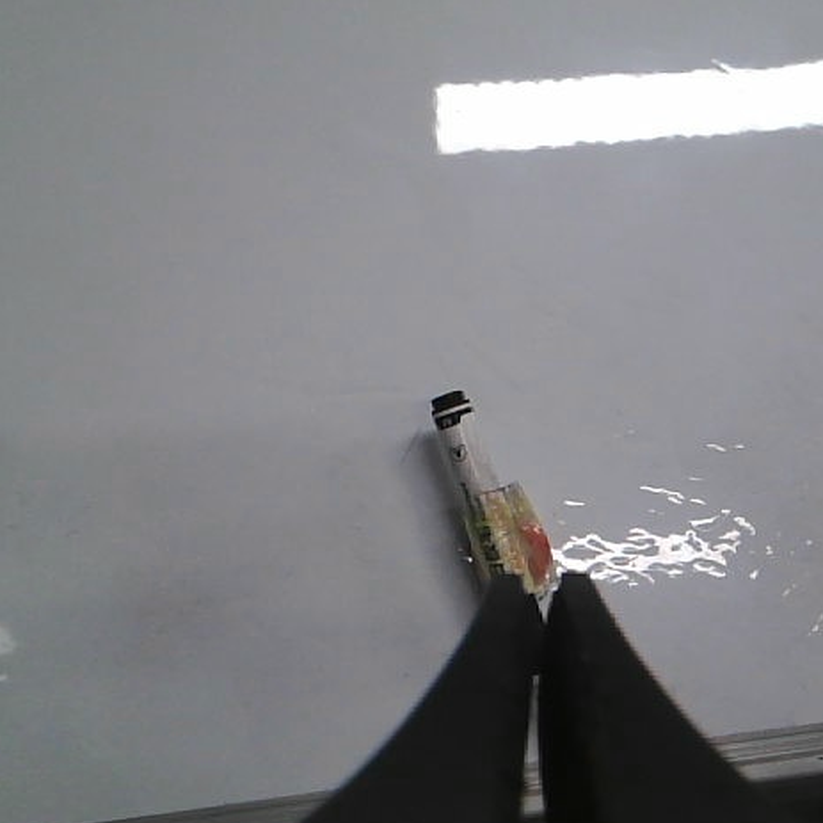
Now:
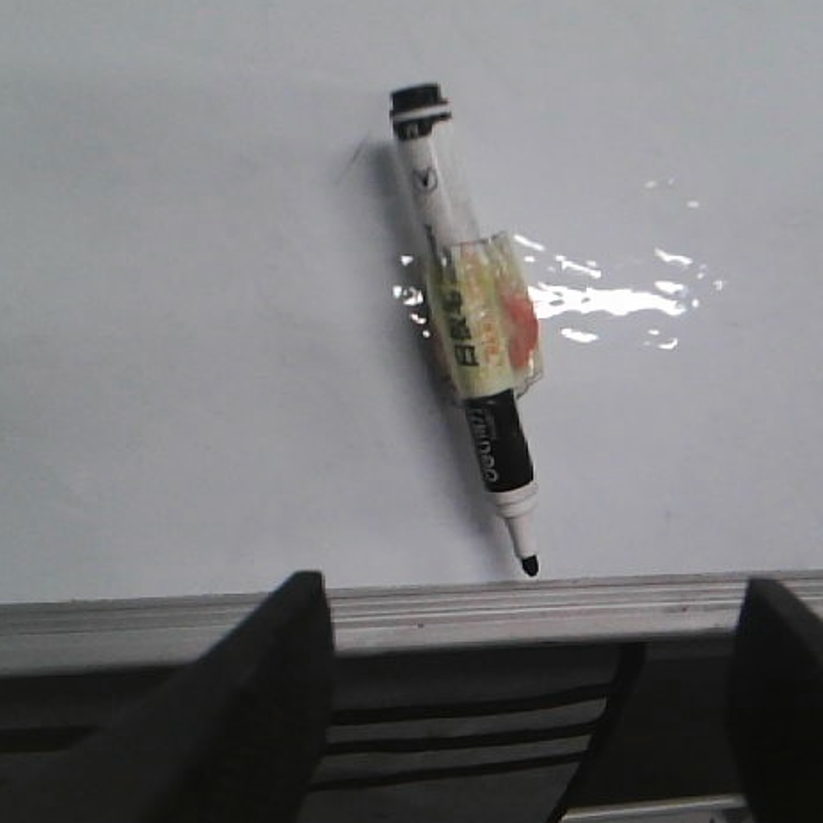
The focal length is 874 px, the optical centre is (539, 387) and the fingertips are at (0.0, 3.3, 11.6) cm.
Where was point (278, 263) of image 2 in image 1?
[363, 526]
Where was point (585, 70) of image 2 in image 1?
[561, 368]
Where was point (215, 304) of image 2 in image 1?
[322, 559]
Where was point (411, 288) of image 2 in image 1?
[457, 529]
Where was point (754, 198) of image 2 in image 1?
[697, 435]
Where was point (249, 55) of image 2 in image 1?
[338, 389]
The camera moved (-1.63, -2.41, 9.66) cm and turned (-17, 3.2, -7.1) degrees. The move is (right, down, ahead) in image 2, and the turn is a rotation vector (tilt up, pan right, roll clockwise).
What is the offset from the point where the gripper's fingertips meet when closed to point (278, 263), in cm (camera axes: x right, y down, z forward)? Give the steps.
In image 1: (363, 526)
Lens distortion: small
Without the rotation = (363, 526) rotated by (17, -3.2, 7.1) degrees = (311, 239)
Parallax in x = 311 − 278 = 33 px
Pixels from centre = 311 − 539 = -228 px
Depth = (focal length × move right − pixels from centre × move ahead) ÷ parallax = (874 × (-1.63) − (-228) × 9.66) ÷ 33 = (-1424.62 − (-2202.48)) ÷ 33 = 777.86 ÷ 33 = 23.6 cm
Right of the camera = (x − centre x) × depth ÷ focal length = (278 − 539) × 23.6 ÷ 874 = -7.0 cm
Down from the camera = (y − centre y) × depth ÷ focal length = (263 − 387) × 23.6 ÷ 874 = -3.3 cm
From the fingertips = (right, down, depth) − fingertips = (-7.0, -3.3, 23.6) − (0.0, 3.3, 11.6) = (-7.0, -6.6, 12.0) cm
Would closing now pinch that exact spot? no
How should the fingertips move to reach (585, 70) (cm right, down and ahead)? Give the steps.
In image 1: (561, 368)
Lens distortion: small
Without the rotation = (561, 368) rotated by (17, -3.2, 7.1) degrees = (531, 99)
Parallax in x = 531 − 585 = -54 px
Pixels from centre = 531 − 539 = -8 px
Depth = (focal length × move right − pixels from centre × move ahead) ÷ parallax = (874 × (-1.63) − (-8) × 9.66) ÷ (-54) = (-1424.62 − (-77.28)) ÷ (-54) = -1347.34 ÷ (-54) = 25.0 cm
Right of the camera = (x − centre x) × depth ÷ focal length = (585 − 539) × 25.0 ÷ 874 = 1.3 cm
Down from the camera = (y − centre y) × depth ÷ focal length = (70 − 387) × 25.0 ÷ 874 = -9.1 cm
From the fingertips = (right, down, depth) − fingertips = (1.3, -9.1, 25.0) − (0.0, 3.3, 11.6) = (1.3, -12.4, 13.4) cm
Would closing now pinch that exact spot? no
